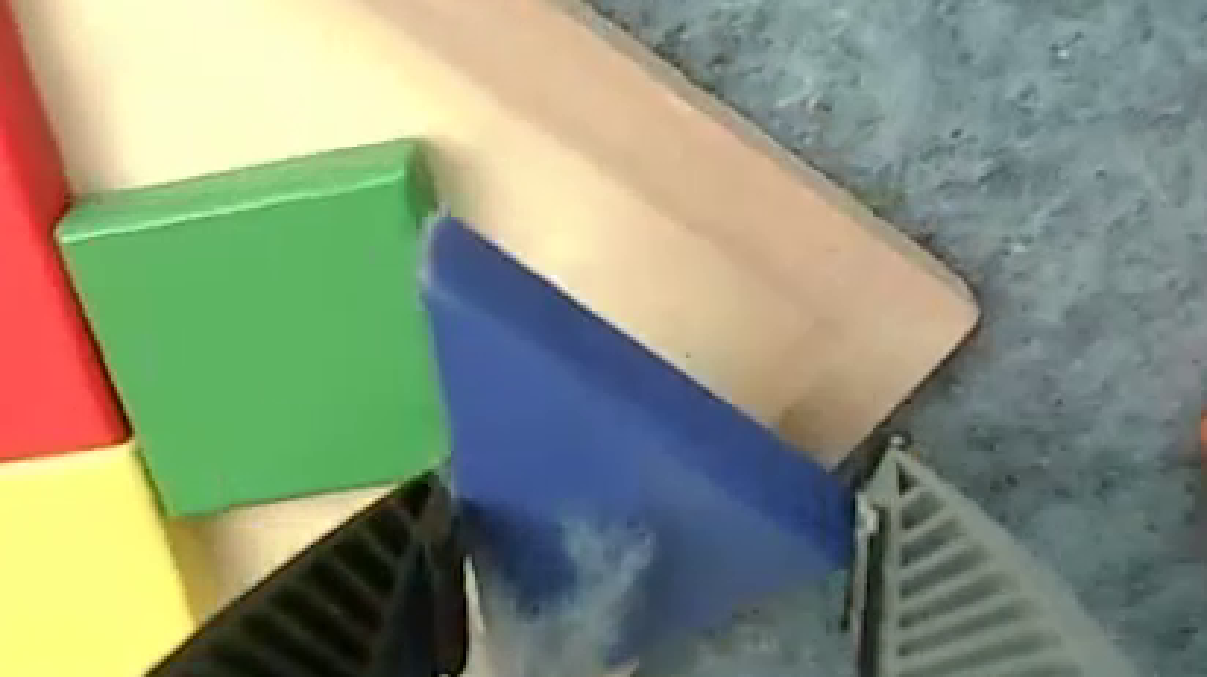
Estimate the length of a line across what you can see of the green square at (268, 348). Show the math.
Physical span ≈ 3.4 cm
Endpoints: (235, 170), (296, 493)
Span in pixels = √((296 - 235)² + (493 - 170)²) = 329 px
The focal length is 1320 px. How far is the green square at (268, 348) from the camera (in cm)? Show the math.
Depth = focal length × physical span / span in pixels = 1320 × 3.4 / 329 = 13.6 cm
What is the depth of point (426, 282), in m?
0.115
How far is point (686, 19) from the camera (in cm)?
12.4
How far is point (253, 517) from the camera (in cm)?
14.8
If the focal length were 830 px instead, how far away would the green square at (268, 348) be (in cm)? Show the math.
Depth = focal length × physical span / span in pixels = 830 × 3.4 / 329 = 8.6 cm
